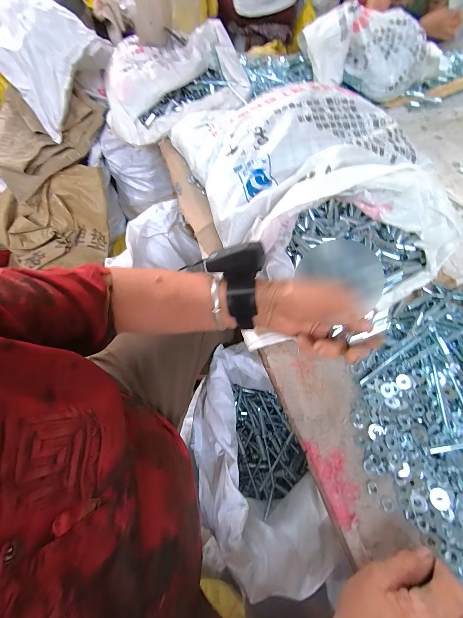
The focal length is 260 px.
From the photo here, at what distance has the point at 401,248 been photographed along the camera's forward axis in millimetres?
446

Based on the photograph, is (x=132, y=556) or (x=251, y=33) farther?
(x=251, y=33)

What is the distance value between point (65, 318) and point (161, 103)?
683 mm

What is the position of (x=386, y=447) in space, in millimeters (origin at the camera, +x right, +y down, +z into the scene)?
(195, 174, 337)

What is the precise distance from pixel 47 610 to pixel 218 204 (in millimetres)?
474

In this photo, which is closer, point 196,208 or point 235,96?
point 196,208

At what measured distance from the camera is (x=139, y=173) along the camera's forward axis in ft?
2.764

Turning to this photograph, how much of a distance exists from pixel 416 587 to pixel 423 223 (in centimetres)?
45.8

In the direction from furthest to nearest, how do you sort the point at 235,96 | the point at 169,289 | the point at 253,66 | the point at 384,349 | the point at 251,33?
the point at 251,33 > the point at 253,66 > the point at 235,96 > the point at 384,349 > the point at 169,289

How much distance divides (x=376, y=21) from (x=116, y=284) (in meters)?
1.058

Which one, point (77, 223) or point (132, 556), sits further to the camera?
point (77, 223)

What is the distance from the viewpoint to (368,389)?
37.5 centimetres

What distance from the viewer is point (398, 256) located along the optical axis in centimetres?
44.2

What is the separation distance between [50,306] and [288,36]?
246.5 centimetres

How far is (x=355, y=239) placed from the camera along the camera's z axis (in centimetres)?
46.9

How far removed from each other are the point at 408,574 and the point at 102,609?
0.881 feet

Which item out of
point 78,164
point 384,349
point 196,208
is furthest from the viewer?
point 78,164

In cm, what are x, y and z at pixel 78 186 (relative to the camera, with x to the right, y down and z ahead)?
(-45.1, -36.2, 77.2)

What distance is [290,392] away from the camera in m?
0.372

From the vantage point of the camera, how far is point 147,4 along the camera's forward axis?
68.6 centimetres

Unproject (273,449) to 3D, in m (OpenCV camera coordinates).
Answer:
(0.088, 0.294, 0.562)

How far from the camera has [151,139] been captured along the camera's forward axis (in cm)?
62.9

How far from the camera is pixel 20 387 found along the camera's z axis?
19.7 centimetres
